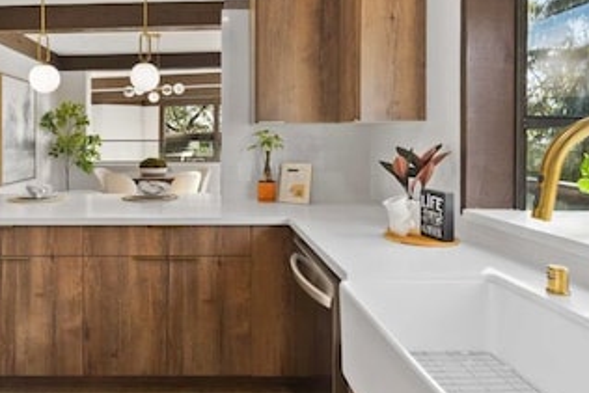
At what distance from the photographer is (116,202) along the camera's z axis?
3070 millimetres

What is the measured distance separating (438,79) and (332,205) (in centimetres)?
99

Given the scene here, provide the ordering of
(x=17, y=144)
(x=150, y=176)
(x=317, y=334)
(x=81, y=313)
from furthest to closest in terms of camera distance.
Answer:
(x=17, y=144) > (x=150, y=176) > (x=81, y=313) > (x=317, y=334)

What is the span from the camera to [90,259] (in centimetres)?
248

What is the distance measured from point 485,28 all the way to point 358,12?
0.54 meters

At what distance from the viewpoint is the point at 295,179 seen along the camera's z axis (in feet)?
10.2

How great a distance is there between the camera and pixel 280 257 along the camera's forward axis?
8.50 ft

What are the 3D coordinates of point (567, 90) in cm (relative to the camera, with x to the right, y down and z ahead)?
(95, -39, 211)

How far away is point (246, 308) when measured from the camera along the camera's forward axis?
8.55 ft

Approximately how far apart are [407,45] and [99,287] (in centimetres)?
176

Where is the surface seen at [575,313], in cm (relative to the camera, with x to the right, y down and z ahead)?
(55, 23, 124)

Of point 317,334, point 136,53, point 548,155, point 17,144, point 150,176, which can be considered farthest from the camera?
point 136,53

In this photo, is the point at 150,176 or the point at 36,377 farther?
the point at 150,176

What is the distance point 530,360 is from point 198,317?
5.16 feet

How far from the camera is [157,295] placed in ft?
8.34

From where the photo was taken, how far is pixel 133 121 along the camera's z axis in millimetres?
11014

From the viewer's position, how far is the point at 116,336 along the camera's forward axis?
2533 mm

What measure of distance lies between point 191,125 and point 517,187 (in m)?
9.61

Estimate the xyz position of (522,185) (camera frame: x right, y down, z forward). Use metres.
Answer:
(0.81, -0.05, 2.16)

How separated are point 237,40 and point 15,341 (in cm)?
199

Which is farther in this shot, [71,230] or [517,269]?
[71,230]

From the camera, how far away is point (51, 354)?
249 cm

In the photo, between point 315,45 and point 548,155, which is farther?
point 315,45
